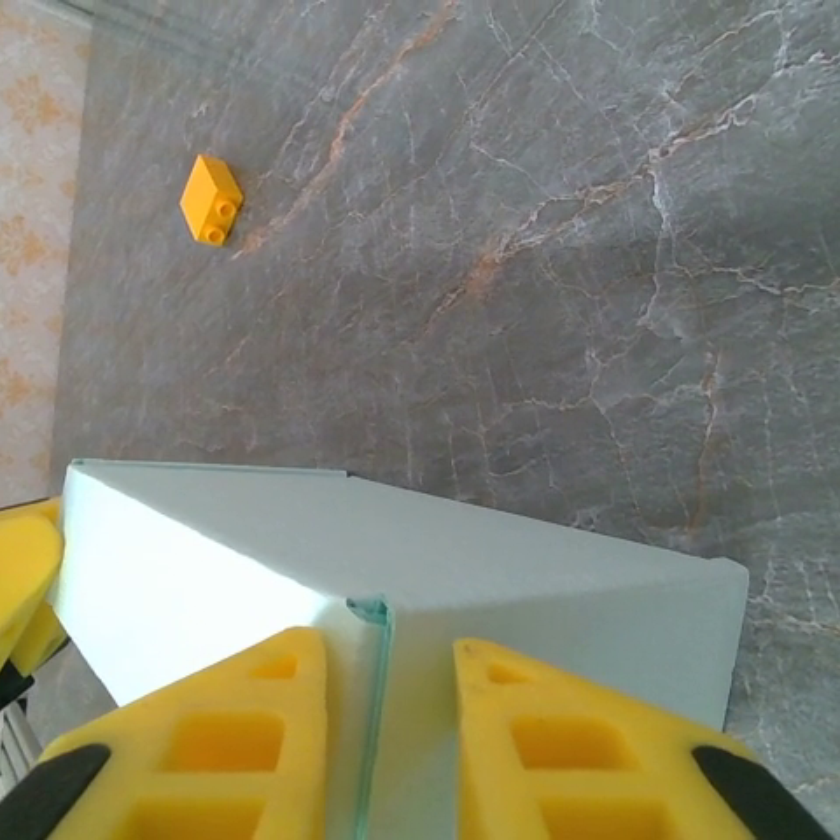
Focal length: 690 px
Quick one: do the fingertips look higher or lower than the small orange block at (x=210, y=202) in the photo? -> The fingertips are lower in the photo.
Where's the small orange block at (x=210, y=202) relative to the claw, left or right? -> Should be left.
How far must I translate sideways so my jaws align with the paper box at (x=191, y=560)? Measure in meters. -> Approximately 0.037 m to the left.
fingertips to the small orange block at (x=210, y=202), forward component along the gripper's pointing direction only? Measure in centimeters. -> 26.0 cm ahead.
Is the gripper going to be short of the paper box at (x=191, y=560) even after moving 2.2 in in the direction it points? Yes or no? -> no
